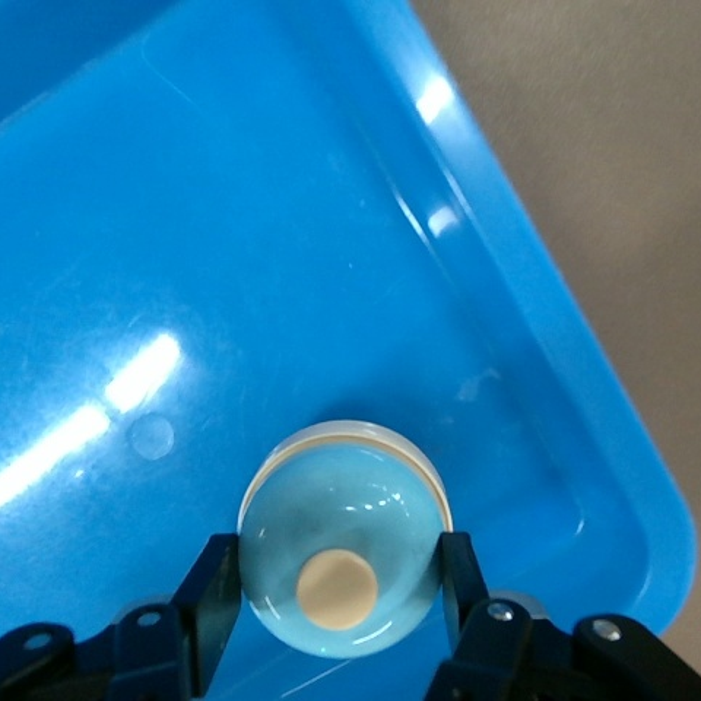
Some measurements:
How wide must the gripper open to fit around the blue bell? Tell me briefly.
5.4 cm or so.
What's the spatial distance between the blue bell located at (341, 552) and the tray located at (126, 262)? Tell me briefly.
About 11.7 cm.
